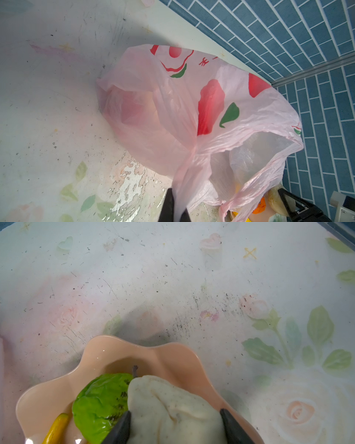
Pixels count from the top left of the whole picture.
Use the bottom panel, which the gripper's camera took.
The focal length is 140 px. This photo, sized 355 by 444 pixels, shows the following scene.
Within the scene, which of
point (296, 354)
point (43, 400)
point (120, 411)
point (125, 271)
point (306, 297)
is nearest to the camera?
point (120, 411)

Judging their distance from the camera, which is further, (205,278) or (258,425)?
(205,278)

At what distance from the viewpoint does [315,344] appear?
0.640ft

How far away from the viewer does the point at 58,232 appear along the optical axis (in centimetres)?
31.3

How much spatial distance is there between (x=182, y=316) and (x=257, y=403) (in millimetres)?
148

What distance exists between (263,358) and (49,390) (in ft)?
0.874

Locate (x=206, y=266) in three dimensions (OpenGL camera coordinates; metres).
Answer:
(0.050, 0.106, -0.247)

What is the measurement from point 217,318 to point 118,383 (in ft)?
0.522

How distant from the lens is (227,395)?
0.189m

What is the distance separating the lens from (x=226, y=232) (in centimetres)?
26.3

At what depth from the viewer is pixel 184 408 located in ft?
0.287

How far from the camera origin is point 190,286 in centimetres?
24.0

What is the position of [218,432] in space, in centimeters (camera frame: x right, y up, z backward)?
(2.4, -5.4, -8.2)

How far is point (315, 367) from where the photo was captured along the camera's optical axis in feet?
0.615

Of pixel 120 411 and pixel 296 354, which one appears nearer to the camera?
pixel 120 411

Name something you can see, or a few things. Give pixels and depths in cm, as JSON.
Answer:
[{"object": "peach bowl", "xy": [108, 343], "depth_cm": 16.3}]

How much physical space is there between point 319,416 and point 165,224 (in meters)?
0.368

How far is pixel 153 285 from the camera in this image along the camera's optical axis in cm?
24.8
